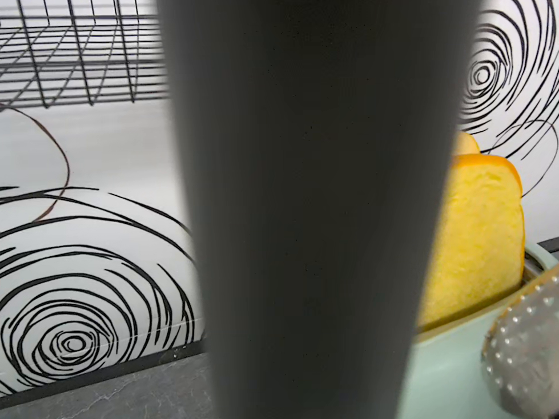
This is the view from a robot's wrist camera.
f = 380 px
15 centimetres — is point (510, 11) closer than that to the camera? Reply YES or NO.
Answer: NO
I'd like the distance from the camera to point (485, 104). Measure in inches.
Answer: 16.6 inches
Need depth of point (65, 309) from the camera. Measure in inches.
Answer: 15.7 inches
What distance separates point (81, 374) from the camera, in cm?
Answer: 43.2 centimetres
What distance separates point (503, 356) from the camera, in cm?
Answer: 10.6 centimetres
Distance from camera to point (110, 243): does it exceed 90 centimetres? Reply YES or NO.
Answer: NO
